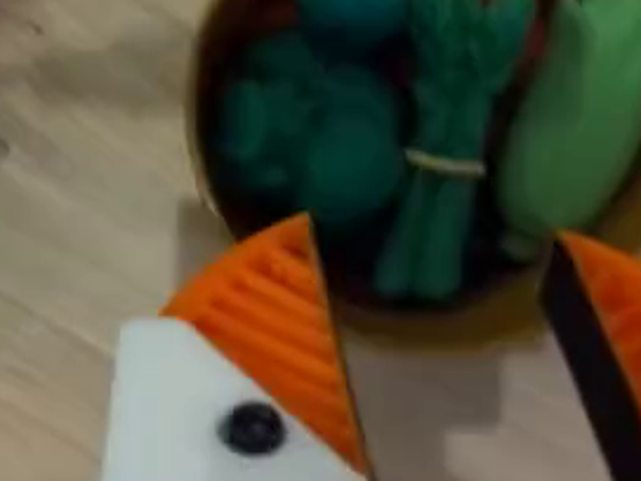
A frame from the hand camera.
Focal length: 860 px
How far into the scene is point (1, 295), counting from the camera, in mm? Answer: Maybe 322 mm.
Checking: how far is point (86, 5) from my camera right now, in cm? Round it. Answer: The camera is 32 cm from point (86, 5).
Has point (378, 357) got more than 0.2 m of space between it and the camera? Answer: yes
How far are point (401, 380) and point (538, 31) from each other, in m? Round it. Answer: approx 0.14 m
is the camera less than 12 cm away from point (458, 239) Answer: no
